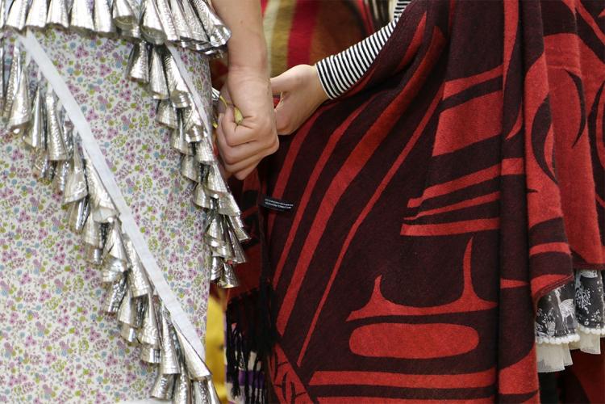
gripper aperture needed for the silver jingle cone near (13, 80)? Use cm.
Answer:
around 2 cm
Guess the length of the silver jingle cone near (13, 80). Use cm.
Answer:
around 8 cm
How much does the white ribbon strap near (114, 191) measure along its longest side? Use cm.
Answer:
around 43 cm
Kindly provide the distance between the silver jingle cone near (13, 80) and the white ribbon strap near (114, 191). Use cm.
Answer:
around 17 cm
